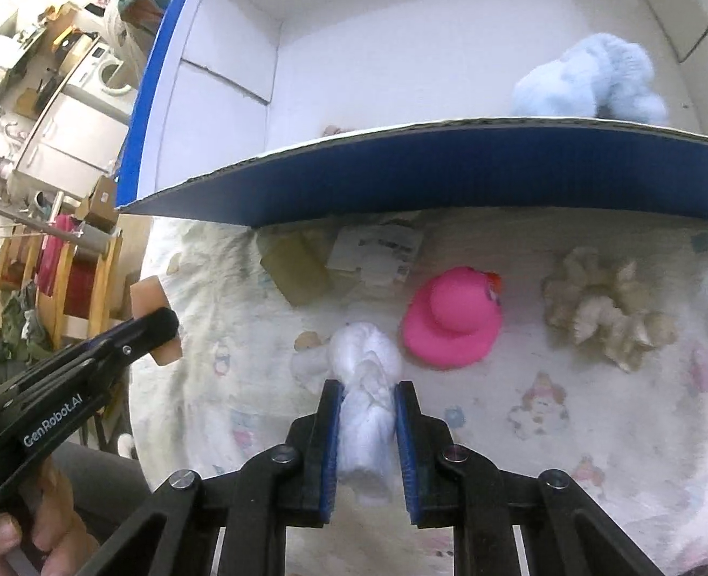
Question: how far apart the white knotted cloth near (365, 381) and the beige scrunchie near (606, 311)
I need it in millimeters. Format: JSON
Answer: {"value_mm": 105}

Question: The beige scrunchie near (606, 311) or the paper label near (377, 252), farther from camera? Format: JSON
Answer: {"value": "paper label"}

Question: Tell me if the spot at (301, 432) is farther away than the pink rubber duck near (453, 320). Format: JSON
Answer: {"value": false}

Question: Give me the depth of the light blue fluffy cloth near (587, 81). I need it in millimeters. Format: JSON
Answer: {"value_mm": 98}

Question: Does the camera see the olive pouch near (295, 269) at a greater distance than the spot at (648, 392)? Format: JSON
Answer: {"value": true}

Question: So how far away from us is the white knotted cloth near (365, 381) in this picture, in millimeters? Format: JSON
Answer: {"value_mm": 111}

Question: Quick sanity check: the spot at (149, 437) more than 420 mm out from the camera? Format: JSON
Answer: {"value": false}

